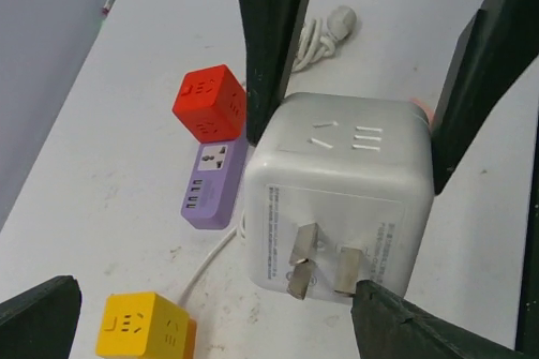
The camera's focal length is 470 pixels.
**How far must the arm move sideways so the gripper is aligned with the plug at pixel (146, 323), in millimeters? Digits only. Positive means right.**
-70

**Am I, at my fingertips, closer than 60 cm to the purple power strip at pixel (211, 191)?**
Yes.

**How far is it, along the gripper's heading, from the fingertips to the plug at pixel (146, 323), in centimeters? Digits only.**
11.7

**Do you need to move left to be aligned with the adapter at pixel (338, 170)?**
No.

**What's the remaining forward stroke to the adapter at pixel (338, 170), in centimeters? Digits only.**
1.9

